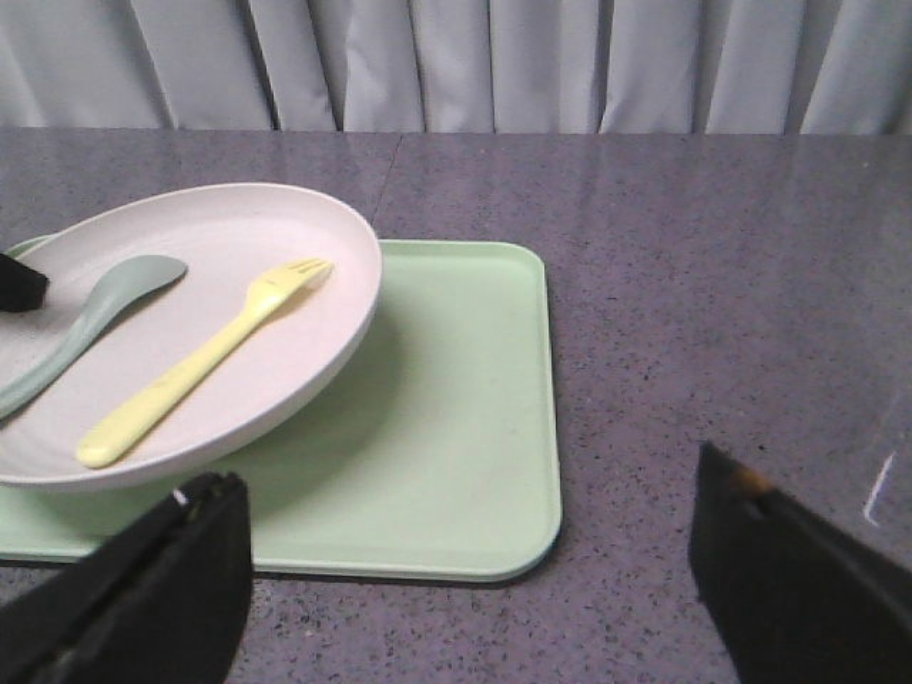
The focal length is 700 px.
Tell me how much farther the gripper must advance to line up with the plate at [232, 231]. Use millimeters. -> Roughly 365 millimeters.
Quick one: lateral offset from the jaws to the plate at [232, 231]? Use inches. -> For the plate at [232, 231]: 6.0 inches left.
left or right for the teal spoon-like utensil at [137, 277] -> My answer: left.
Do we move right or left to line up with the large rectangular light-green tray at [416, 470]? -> My answer: left.
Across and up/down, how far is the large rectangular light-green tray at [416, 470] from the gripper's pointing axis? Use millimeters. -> It's 21 millimeters left and 115 millimeters down.
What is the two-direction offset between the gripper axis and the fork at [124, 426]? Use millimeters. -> It's 165 millimeters left and 98 millimeters down in the gripper's frame.
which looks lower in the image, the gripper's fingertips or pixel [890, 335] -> The gripper's fingertips are lower in the image.
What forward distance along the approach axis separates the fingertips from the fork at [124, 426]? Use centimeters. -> That'd be 20.9 centimeters.
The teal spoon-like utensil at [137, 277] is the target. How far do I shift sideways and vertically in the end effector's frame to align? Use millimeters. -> You'd move 203 millimeters left and 56 millimeters down.
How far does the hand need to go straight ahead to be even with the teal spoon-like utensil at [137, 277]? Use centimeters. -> Looks like 32.6 centimeters.
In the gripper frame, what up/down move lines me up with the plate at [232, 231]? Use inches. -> Shift 1.4 inches down.
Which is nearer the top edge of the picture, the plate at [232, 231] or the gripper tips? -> The plate at [232, 231] is nearer the top of the picture than the gripper tips.
